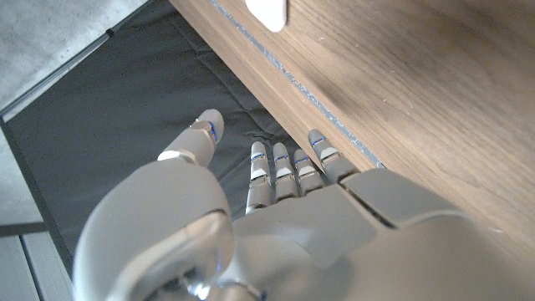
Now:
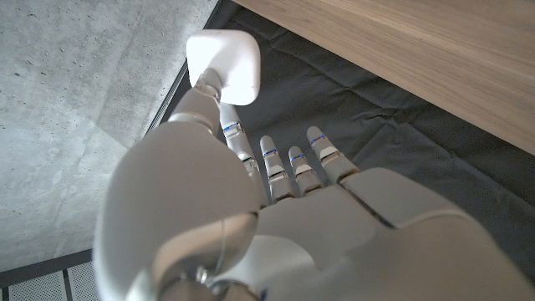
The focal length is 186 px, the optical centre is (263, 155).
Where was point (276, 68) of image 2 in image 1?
[196, 75]
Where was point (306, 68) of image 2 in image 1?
[219, 85]
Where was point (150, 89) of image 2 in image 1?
[47, 46]
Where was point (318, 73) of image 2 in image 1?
[227, 92]
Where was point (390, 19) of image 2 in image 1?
[259, 71]
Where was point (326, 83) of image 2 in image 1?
[232, 101]
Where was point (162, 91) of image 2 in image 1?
[64, 53]
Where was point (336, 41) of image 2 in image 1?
[239, 72]
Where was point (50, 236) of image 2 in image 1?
out of view
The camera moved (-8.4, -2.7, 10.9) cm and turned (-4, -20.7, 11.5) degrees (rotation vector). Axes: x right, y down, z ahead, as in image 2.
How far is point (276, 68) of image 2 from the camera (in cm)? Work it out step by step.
Same point in image 1: (196, 75)
Lens distortion: small, but non-square pixels can throw off triangulation
Depth ≈ 57.1 cm
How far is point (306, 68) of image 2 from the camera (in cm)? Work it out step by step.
Same point in image 1: (219, 85)
Lens distortion: small, but non-square pixels can throw off triangulation
Depth ≈ 51.9 cm
